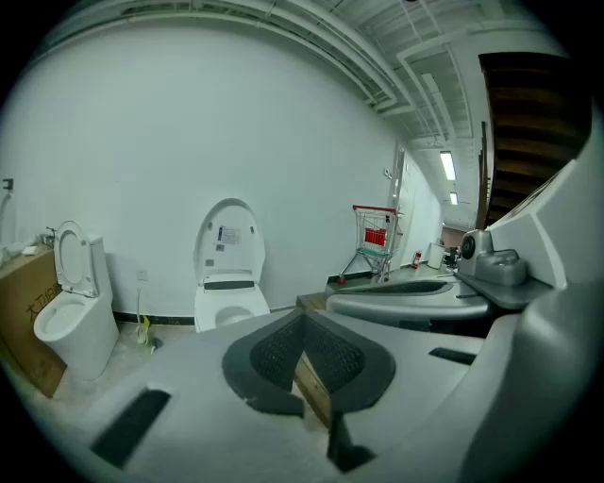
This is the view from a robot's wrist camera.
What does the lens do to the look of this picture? It gives a wide fisheye view, with curved lines and dark, rounded corners.
From the camera's point of view, which is nearer: the surface at x=311, y=110 or the toilet @ x=228, y=274? Answer in a sentence. Pretty sure it's the toilet @ x=228, y=274.
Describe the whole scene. An indoor space with a plain pale wall has bathroom fixtures standing along it, and a shopping cart farther back. Pipes run across the ceiling, and a dark wooden staircase is at the upper right. Grey and black gripper parts fill much of the foreground.
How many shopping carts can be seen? One
